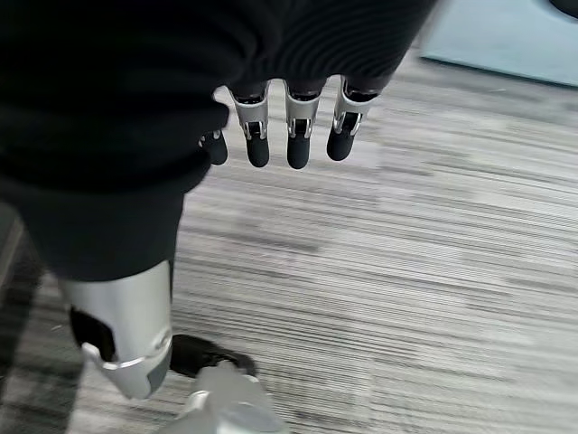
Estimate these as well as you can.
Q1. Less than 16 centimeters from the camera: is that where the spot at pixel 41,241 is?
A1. yep

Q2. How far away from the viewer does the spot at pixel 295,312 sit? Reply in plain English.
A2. From the lens, the spot at pixel 295,312 is about 56.8 centimeters away.

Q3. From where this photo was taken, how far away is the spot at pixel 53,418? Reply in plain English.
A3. In camera coordinates, the spot at pixel 53,418 has a depth of 48.6 centimeters.

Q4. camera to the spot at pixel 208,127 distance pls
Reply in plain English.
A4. The spot at pixel 208,127 has a depth from the camera of 6.1 centimeters.

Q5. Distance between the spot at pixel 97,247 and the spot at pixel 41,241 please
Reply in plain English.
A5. The segment joining the spot at pixel 97,247 and the spot at pixel 41,241 has a length of 1.2 centimeters.

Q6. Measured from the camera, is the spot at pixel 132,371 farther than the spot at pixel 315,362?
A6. nope

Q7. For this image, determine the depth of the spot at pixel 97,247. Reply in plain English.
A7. The camera sees the spot at pixel 97,247 at a depth of 6.9 centimeters.

